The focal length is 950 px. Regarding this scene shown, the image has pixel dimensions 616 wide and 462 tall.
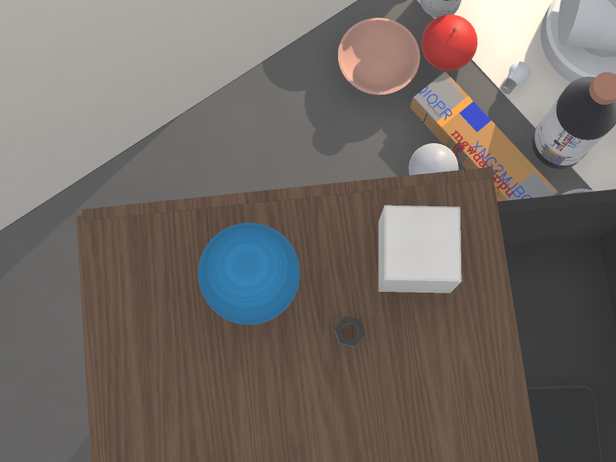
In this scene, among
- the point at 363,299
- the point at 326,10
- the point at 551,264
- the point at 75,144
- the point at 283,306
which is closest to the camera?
the point at 283,306

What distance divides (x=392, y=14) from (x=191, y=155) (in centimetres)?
30.1

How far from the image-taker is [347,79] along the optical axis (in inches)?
43.94

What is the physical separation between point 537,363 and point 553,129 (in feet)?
1.294

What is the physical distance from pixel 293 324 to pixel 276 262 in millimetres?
60

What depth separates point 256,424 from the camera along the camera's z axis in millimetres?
553

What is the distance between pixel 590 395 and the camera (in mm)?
716

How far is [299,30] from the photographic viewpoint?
78.79 inches

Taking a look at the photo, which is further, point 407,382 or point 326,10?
point 326,10

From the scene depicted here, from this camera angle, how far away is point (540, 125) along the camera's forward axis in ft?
3.601

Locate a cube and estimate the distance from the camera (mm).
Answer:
(419, 249), 534 mm

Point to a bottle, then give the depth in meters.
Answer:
(576,121), 0.997 meters

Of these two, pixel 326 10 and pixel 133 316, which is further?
pixel 326 10

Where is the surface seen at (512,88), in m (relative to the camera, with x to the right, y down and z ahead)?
(0.242, -0.168, 1.131)

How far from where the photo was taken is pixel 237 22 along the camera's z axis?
1776 mm

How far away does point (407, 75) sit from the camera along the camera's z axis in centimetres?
113.3

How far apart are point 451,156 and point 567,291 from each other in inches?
14.28

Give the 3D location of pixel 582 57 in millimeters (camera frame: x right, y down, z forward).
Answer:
(322, -204, 1120)

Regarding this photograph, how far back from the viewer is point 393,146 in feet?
3.711
